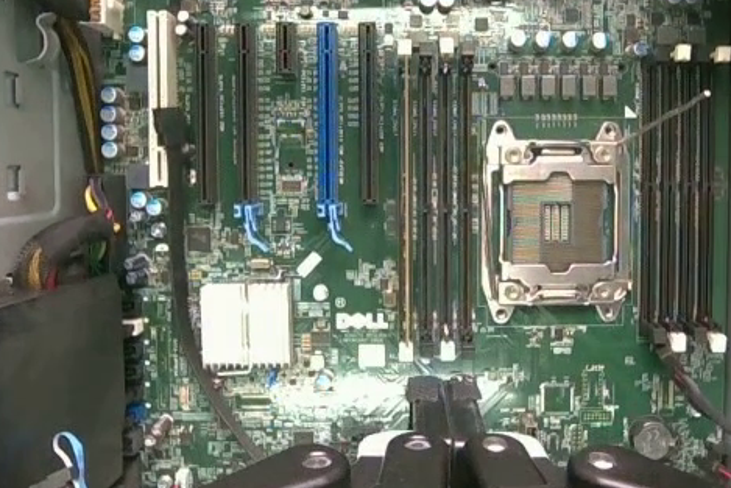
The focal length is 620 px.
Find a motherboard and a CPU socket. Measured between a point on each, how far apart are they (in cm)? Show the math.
Motherboard: at (460, 161), depth ≈ 31.4 cm
CPU socket: at (557, 197), depth ≈ 31.4 cm
Difference across the image ≈ 5.3 cm
Depth difference = 31.4 - 31.4 = 0.0 cm
Distance = √(difference across the image² + depth difference²) = √(5.3² + 0.0²) = 5.3 cm
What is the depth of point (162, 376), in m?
0.317
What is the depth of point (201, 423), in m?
0.317
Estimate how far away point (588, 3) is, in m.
0.315
